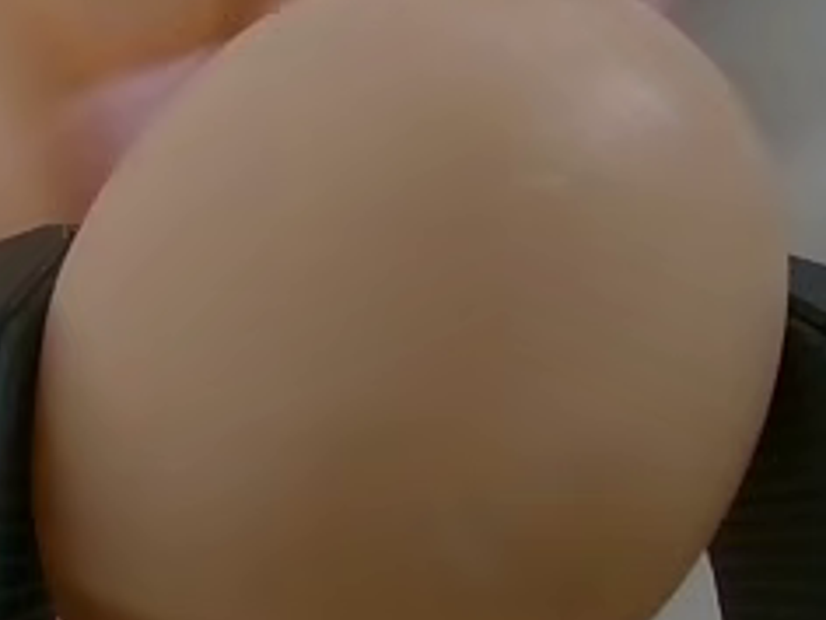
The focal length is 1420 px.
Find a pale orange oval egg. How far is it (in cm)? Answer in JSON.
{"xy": [414, 324], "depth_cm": 7.2}
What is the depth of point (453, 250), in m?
0.07
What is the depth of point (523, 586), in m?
0.07
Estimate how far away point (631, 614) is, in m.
0.08
